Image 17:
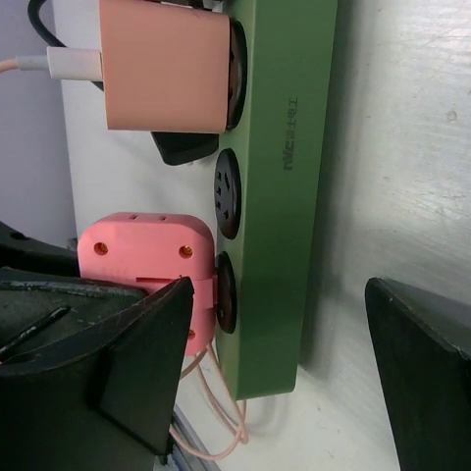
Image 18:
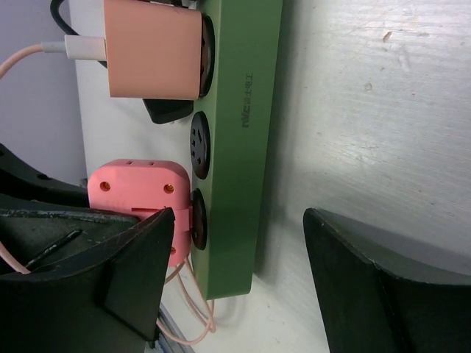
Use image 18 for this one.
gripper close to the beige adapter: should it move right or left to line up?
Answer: left
